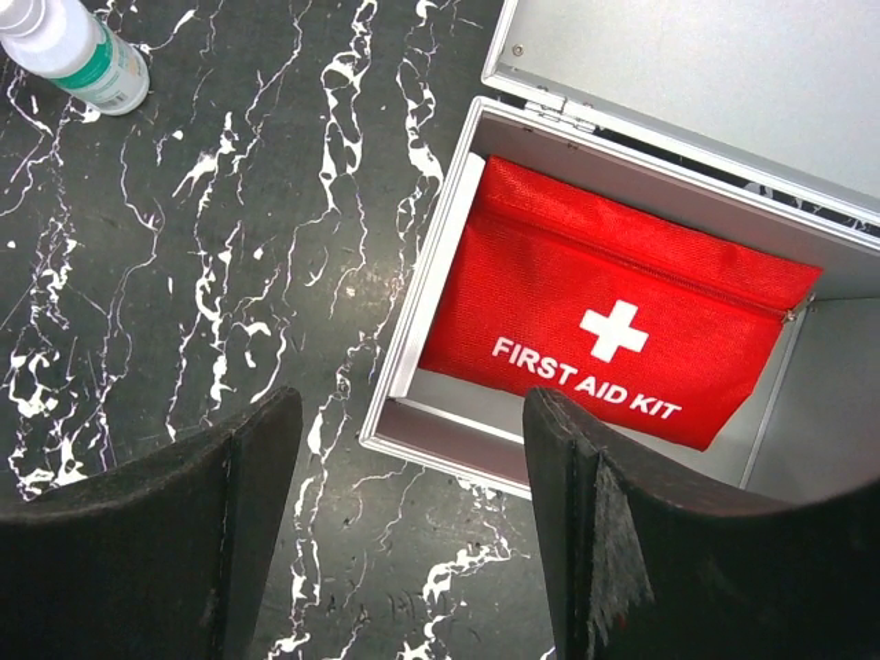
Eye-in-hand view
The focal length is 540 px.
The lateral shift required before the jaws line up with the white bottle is 18 cm left.
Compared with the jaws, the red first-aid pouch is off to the right.
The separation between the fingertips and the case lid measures 22 cm.
